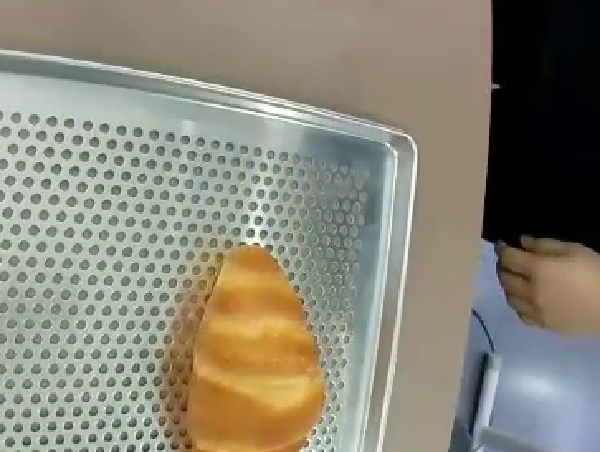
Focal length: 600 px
Operator: What's the distance from my viewpoint to pixel x=128, y=230?
Robot: Somewhere near 26.9 cm.
Operator: camera distance: pixel x=171, y=194 less than pixel x=528, y=336? Yes or no?
Robot: yes
Operator: Say whether pixel x=187, y=265 sits closer to the lens than pixel x=389, y=10 does. Yes or no?
Robot: yes
Operator: Guess how far pixel x=90, y=125 is from the lens.
Robot: Maybe 25.8 cm.
